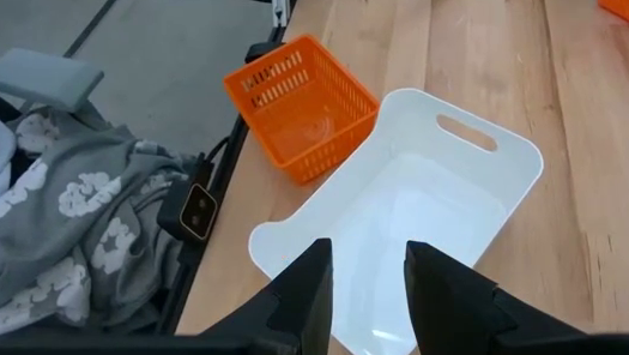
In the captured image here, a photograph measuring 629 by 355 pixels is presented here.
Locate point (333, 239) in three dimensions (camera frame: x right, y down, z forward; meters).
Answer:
(0.018, 0.056, 0.353)

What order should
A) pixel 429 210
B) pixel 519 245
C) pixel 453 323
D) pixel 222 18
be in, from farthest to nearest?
pixel 222 18, pixel 429 210, pixel 519 245, pixel 453 323

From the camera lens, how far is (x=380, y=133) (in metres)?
0.352

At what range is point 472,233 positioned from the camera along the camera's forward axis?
0.329 meters

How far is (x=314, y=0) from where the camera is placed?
0.580 meters

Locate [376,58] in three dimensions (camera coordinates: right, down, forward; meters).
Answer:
(0.078, -0.148, 0.481)

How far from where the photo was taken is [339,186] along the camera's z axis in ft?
1.111

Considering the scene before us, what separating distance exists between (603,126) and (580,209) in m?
0.098

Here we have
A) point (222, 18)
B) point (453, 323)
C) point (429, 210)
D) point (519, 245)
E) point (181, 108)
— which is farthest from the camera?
point (222, 18)

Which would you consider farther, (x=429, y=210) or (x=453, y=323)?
(x=429, y=210)

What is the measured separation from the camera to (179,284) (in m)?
0.369

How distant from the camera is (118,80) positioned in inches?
77.81

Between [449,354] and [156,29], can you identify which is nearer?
[449,354]

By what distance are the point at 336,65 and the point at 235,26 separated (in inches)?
69.87

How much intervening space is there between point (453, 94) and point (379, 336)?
0.268 metres

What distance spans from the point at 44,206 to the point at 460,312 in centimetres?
70.0

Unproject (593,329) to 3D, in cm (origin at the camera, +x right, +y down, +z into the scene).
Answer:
(20.6, 11.2, 27.0)

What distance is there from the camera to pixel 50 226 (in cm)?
60.2

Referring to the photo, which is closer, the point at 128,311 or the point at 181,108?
the point at 128,311

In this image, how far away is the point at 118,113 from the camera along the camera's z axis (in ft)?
6.019

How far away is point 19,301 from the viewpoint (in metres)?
0.573

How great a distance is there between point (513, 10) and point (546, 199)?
27.3cm

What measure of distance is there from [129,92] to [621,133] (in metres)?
1.969
